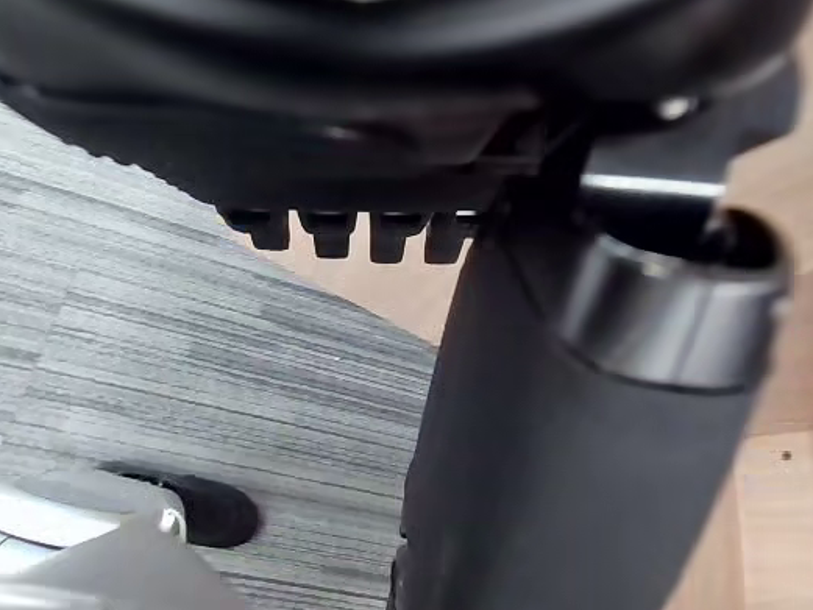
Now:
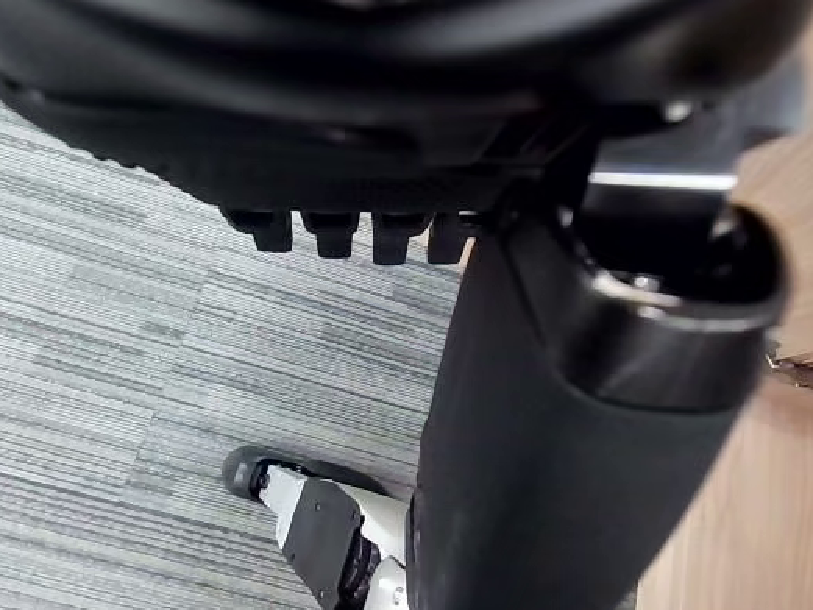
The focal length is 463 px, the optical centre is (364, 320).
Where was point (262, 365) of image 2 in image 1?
[125, 385]
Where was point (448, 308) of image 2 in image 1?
[316, 323]
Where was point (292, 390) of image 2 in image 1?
[157, 409]
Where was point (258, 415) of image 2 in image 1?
[120, 435]
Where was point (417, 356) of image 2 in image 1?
[285, 371]
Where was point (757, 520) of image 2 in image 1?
hidden
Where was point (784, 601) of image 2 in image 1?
hidden
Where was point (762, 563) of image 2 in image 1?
hidden
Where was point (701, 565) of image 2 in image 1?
hidden
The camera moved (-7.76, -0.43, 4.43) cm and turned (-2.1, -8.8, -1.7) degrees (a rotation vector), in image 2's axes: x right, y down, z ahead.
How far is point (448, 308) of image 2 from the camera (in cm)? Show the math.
Match in image 1: (316, 323)
Lens distortion: small
With the camera's turn undone = (316, 323) rotated by (2.1, 8.8, 1.7) degrees = (387, 306)
Disparity in x = 387 - 448 = -61 px
Pixels from centre = 387 - 364 = 23 px
Depth = (focal length * move right - pixels from centre * move ahead) / disparity = (463 * (-7.76) - 23 * 4.43) / (-61) = (-3592.88 - 101.89) / (-61) = -3694.77 / (-61) = 60.6 cm
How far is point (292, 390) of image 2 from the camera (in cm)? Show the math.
Match in image 1: (157, 409)
Lens distortion: small
With the camera's turn undone = (157, 409) rotated by (2.1, 8.8, 1.7) degrees = (236, 382)
Disparity in x = 236 - 292 = -56 px
Pixels from centre = 236 - 364 = -128 px
Depth = (focal length * move right - pixels from centre * move ahead) / disparity = (463 * (-7.76) - (-128) * 4.43) / (-56) = (-3592.88 - (-567.04)) / (-56) = -3025.84 / (-56) = 54.0 cm
